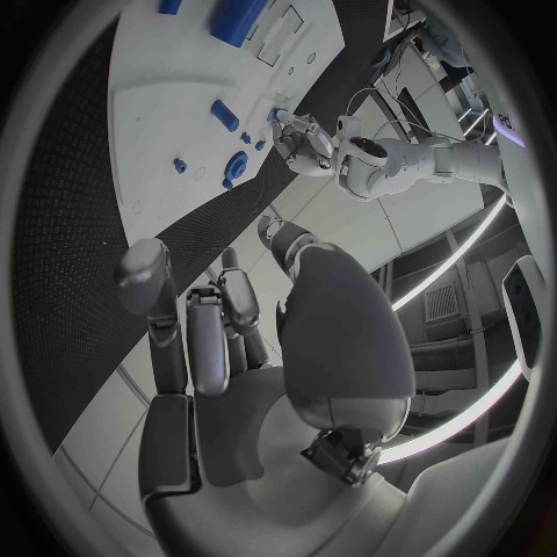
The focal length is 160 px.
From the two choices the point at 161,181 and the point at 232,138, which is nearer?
the point at 161,181

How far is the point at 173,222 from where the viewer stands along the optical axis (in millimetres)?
261

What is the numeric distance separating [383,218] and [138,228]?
5.555 feet

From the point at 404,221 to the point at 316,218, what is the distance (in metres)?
0.91

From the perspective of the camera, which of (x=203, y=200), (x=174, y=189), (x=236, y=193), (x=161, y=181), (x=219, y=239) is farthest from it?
(x=219, y=239)

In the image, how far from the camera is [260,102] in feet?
0.65

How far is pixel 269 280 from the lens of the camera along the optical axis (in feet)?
5.27

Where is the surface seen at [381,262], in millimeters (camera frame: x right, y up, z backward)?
(1112, 121, -1399)

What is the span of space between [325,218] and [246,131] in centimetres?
143.8

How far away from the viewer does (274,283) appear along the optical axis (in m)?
1.58

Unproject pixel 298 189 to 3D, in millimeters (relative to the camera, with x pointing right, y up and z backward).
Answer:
(263, 736, -1535)

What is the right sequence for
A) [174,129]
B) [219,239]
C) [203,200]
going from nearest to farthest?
1. [174,129]
2. [203,200]
3. [219,239]

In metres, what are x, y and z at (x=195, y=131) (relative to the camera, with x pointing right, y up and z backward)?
(-0.095, 0.141, -0.144)

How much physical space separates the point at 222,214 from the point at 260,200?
14.76 inches

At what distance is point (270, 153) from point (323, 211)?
3.997ft

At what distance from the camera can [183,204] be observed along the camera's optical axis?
0.26m

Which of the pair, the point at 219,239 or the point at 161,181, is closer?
the point at 161,181

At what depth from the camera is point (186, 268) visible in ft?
1.79

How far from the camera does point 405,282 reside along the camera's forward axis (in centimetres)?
263.9

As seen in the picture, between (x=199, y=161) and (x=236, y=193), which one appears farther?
(x=236, y=193)

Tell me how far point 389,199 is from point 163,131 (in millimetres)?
1646

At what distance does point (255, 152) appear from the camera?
343 millimetres

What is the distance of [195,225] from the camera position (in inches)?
14.74
